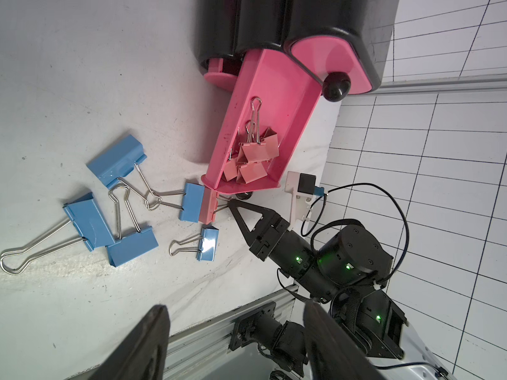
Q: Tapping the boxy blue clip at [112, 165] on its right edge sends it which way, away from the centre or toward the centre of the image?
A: Away from the centre.
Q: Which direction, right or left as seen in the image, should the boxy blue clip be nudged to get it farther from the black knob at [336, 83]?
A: Left.
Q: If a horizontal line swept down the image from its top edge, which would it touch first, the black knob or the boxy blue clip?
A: The black knob.
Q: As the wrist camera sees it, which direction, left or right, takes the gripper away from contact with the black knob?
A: Left.
